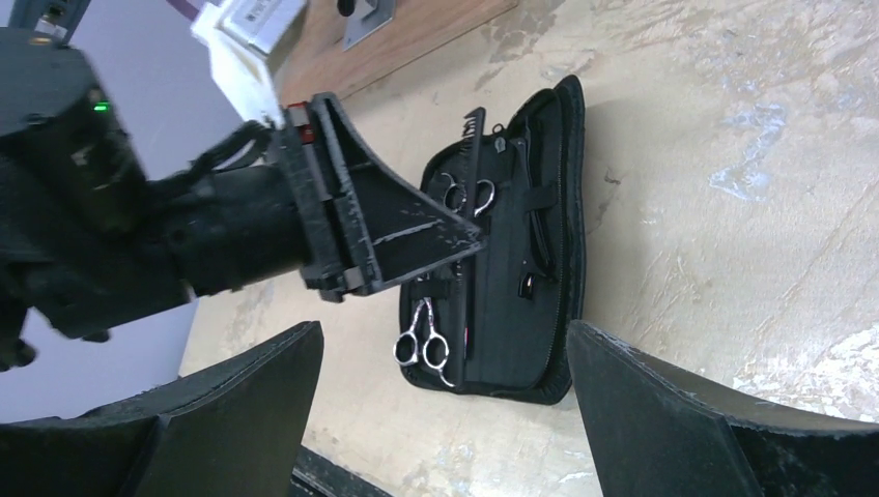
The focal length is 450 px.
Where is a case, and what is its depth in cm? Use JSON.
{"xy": [540, 300], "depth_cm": 27.4}
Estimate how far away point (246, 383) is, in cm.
9.2
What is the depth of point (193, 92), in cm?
77.5
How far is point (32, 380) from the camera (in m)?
0.628
